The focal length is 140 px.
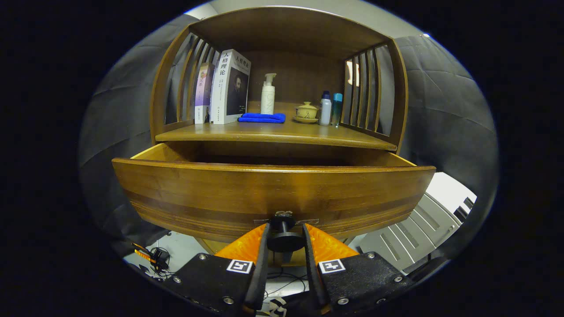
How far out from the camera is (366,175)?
13.6 centimetres

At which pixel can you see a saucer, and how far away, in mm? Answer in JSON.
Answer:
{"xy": [306, 121], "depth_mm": 445}

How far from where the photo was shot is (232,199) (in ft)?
0.434

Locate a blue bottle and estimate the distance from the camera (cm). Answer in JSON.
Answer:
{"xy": [337, 108], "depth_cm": 45.4}

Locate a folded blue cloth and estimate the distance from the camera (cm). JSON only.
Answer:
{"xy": [262, 118], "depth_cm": 40.4}

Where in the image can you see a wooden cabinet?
[282, 39]

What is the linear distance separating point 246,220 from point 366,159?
0.337 metres

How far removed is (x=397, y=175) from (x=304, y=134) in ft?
0.589

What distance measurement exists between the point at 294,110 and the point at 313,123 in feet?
0.435

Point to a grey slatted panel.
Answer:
(407, 236)

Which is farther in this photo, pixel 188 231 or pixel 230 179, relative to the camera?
pixel 188 231

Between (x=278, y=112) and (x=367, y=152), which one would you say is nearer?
(x=367, y=152)

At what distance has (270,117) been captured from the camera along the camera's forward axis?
0.406 meters

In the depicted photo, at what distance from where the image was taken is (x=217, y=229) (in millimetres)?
147

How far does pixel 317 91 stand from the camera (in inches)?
20.15

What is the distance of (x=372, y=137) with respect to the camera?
332mm

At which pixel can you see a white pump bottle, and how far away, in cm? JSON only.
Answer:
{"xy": [268, 95], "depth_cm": 41.5}

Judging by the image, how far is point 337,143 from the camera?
0.252 m

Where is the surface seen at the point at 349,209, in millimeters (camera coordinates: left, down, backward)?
(-76, 62, -152)

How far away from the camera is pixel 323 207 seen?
0.479ft

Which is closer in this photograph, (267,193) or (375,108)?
(267,193)

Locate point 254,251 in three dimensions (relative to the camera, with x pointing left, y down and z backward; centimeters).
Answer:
(2.3, 7.2, -8.5)

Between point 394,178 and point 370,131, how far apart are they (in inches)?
10.56
